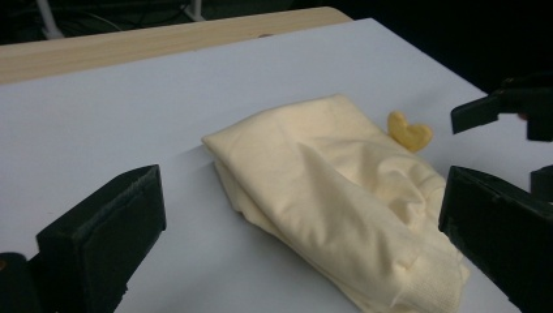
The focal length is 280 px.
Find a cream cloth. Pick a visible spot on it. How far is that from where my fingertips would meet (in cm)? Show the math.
Where the fingertips would meet: pixel (302, 172), depth ≈ 11.2 cm
Cream cloth: pixel (324, 180), depth ≈ 20.8 cm
Ahead = object depth - fingertip depth = 20.8 - 11.2 = 9.6 cm
Right of the fingertips ≈ 2.5 cm
Down from the fingertips ≈ 1.1 cm
Total distance = √(ahead² + right² + down²) = √(9.6² + 2.5² + 1.1²) = 10.0 cm
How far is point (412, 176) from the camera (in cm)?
21.6
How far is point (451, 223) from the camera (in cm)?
8.3
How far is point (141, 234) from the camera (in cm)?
7.3
